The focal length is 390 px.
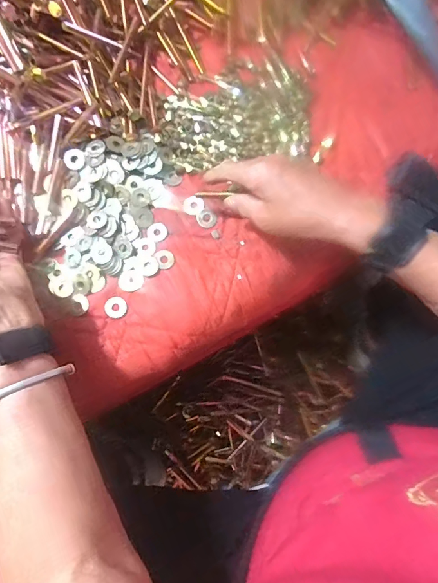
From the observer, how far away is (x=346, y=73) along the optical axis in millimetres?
470

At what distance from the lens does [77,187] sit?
1.411ft

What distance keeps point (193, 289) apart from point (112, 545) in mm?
232

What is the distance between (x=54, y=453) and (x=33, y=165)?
1.042 feet

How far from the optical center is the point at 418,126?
17.66 inches

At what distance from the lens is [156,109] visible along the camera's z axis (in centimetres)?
46.1

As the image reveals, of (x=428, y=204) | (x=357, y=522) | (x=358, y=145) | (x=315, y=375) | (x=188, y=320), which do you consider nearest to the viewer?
(x=357, y=522)

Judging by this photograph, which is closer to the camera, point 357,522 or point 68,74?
point 357,522

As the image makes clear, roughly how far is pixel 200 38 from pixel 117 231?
282 millimetres

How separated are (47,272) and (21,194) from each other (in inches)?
3.64

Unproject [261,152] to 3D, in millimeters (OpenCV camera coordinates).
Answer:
(49, -161, 450)

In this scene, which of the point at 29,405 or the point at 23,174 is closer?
the point at 29,405

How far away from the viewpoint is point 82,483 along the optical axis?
281mm

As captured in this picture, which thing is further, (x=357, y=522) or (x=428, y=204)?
(x=428, y=204)

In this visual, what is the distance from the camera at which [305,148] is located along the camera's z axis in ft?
1.472

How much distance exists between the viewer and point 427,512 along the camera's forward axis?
24.5 centimetres

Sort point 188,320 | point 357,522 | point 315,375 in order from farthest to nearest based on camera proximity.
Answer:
point 315,375
point 188,320
point 357,522

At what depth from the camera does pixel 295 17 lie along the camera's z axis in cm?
48.7

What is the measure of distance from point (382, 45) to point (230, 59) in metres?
0.182

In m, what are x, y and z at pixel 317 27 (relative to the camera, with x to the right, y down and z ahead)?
(0.121, -0.325, 0.482)

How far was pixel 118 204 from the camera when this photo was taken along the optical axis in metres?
0.431

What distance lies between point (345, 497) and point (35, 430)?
249 mm

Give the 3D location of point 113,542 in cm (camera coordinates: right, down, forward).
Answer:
(-7.5, 17.9, 27.8)
